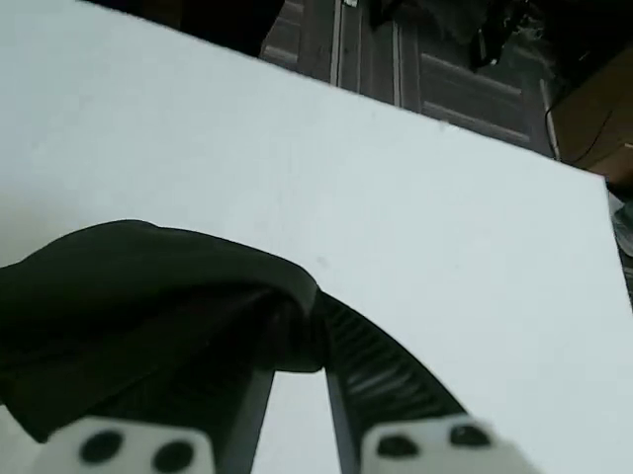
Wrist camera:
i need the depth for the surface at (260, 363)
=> 0.107m.
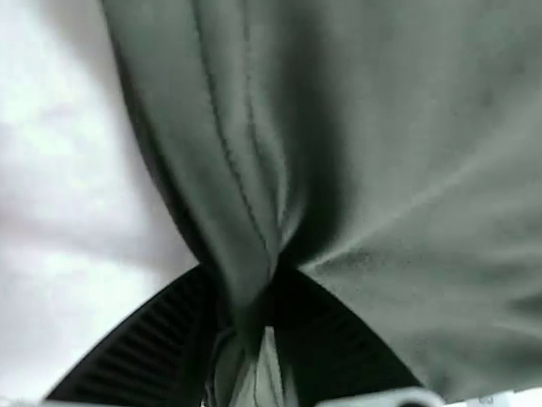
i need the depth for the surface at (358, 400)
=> 0.077m.
